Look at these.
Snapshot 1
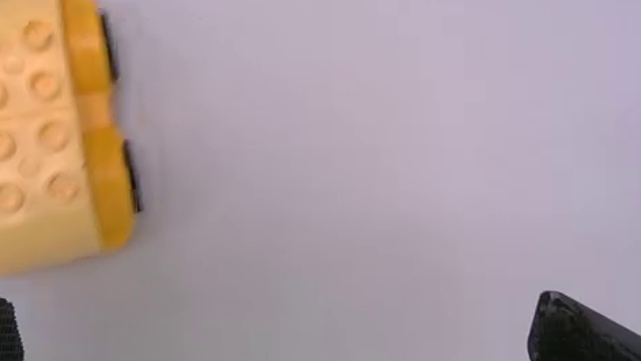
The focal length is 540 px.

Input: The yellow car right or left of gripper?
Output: left
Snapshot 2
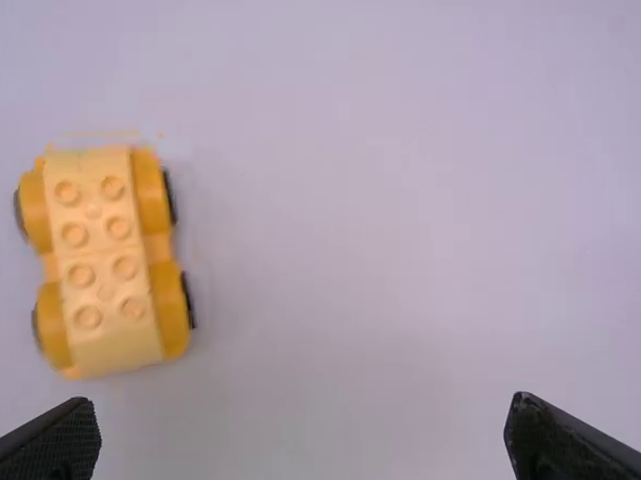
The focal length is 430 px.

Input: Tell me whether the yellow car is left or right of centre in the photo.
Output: left
